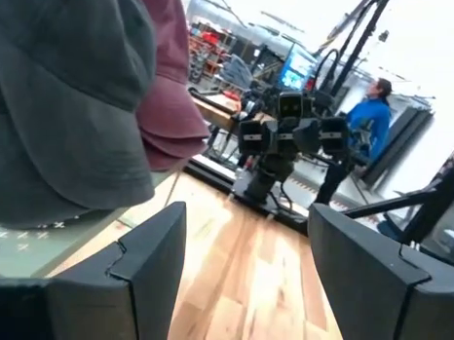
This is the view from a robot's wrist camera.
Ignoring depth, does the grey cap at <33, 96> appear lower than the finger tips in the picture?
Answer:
No.
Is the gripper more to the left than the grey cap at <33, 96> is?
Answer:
No.
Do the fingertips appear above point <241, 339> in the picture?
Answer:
Yes.
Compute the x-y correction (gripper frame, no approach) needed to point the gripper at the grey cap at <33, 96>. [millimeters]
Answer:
Left: 131 mm; up: 29 mm.
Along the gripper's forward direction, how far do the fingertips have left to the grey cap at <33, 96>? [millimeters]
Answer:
109 mm.
